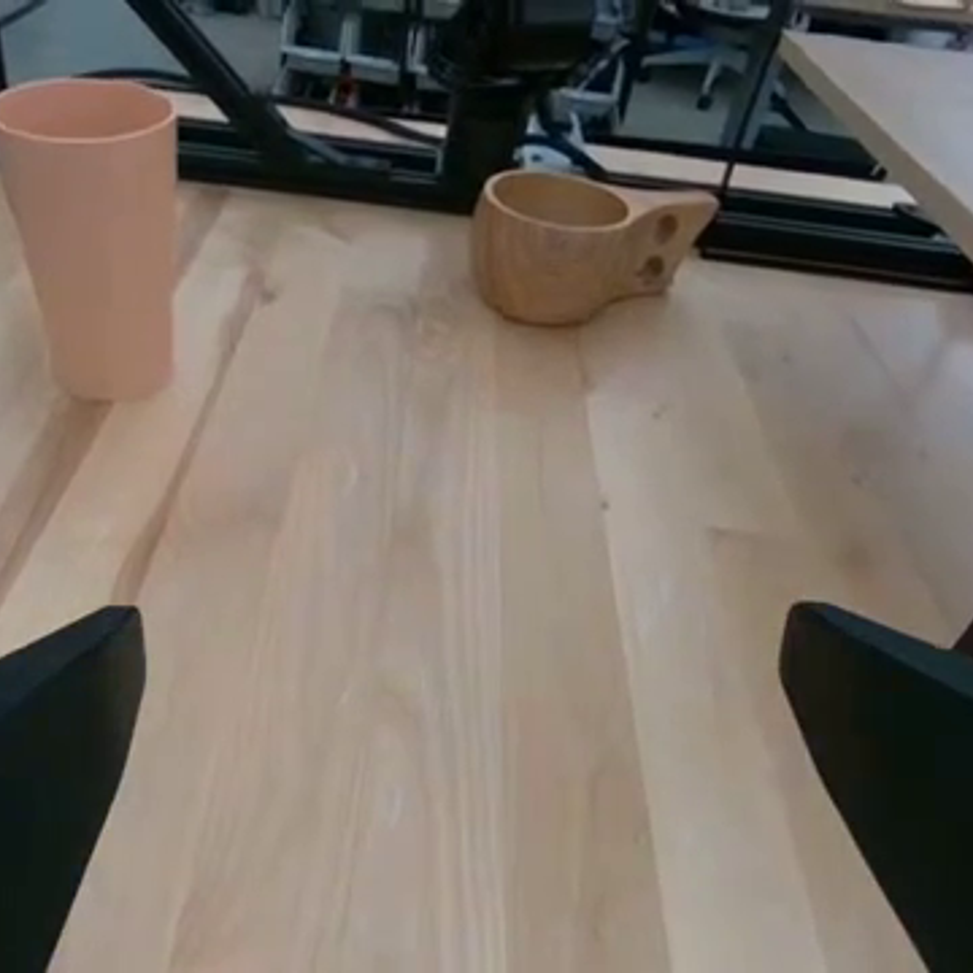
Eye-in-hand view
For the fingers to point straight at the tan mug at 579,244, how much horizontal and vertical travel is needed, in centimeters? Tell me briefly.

You'd go 10.0 cm right and 1.4 cm up.

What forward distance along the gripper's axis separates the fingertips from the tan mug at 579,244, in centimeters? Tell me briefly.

40.0 cm or so.

